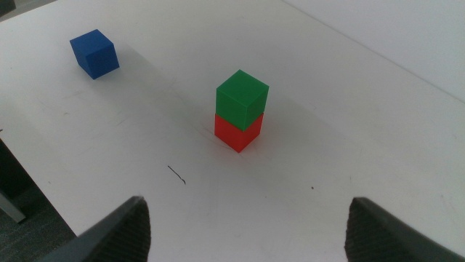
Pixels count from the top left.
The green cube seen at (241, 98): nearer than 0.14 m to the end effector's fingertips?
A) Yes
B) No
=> B
